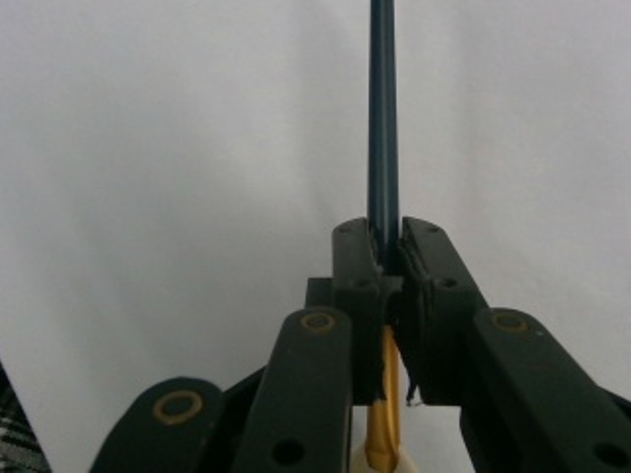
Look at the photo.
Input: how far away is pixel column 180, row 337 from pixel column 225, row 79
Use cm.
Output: 9.6 centimeters
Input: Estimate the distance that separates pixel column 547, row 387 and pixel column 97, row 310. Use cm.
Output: 15.3 centimeters
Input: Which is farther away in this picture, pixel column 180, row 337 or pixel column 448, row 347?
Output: Pixel column 180, row 337
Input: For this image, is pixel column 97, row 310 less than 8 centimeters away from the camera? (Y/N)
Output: N
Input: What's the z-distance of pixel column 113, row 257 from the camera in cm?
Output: 16.2 centimeters
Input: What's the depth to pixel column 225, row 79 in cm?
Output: 16.3 centimeters
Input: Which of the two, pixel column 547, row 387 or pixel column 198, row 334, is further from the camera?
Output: Pixel column 198, row 334
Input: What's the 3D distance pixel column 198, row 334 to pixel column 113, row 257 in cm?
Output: 4.3 centimeters
